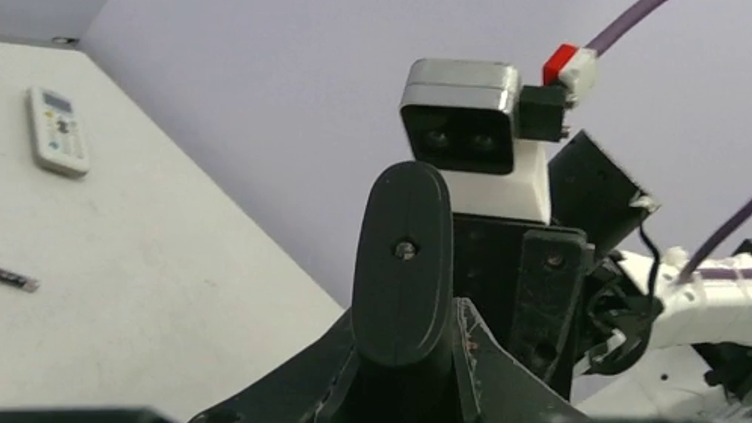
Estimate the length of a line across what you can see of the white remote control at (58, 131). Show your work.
True size: about 5.3 cm
Edge pixels: (32, 135), (80, 128)
Apparent size = sqrt((80 - 32)^2 + (135 - 128)^2) = 49 px
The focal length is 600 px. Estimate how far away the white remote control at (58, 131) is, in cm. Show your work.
Distance from the camera = focal length * true size / apparent size = 600 * 5.3 / 49 = 64.9 cm
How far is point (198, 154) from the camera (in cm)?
85.5
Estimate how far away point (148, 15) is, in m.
0.828
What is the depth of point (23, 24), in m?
0.745
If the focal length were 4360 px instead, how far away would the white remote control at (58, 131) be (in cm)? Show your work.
Distance from the camera = focal length * true size / apparent size = 4360 * 5.3 / 49 = 471.6 cm
